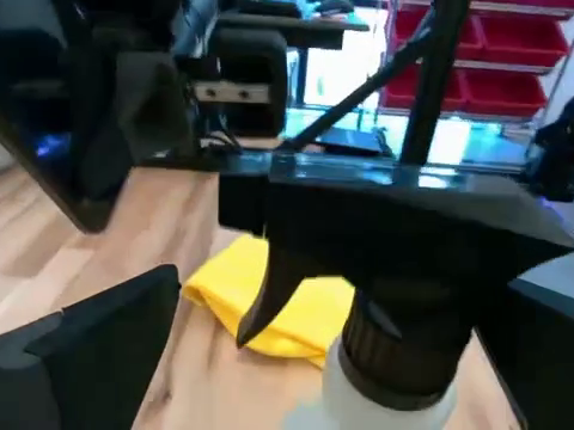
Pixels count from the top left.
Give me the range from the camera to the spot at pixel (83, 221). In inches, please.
Roughly 8.1 inches
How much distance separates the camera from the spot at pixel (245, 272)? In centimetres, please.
Roughly 39.9 centimetres
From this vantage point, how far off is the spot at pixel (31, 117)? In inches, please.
Roughly 6.6 inches
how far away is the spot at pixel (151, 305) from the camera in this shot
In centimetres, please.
Roughly 8.8 centimetres
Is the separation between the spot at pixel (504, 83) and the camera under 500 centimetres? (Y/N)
Y
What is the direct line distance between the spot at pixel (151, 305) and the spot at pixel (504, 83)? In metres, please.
Roughly 2.570 metres
